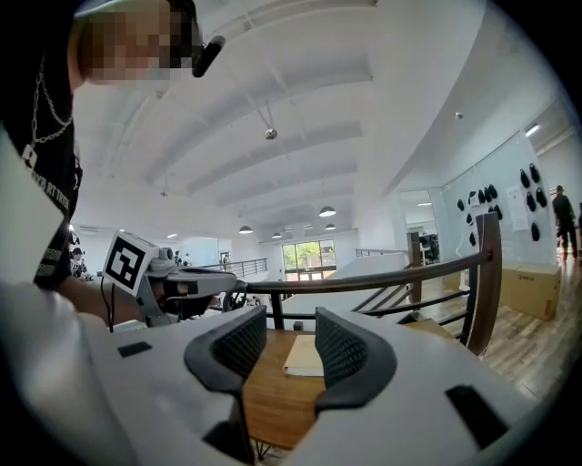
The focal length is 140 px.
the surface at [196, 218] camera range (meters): 4.58
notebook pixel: [305, 356]
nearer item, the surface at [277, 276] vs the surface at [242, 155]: surface at [242, 155]
